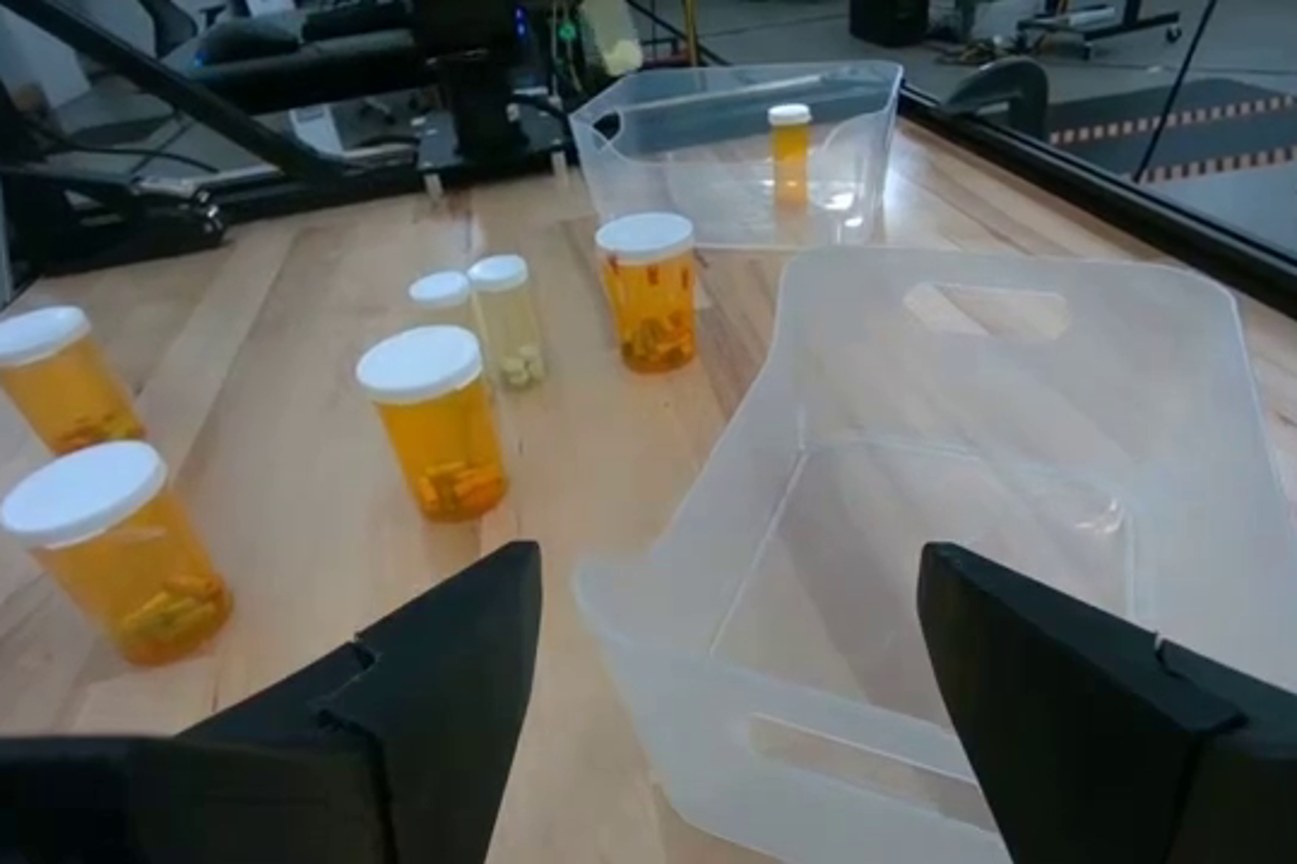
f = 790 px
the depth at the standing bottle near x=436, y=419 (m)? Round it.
0.28 m
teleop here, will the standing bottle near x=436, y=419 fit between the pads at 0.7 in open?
No
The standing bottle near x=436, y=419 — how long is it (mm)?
75 mm
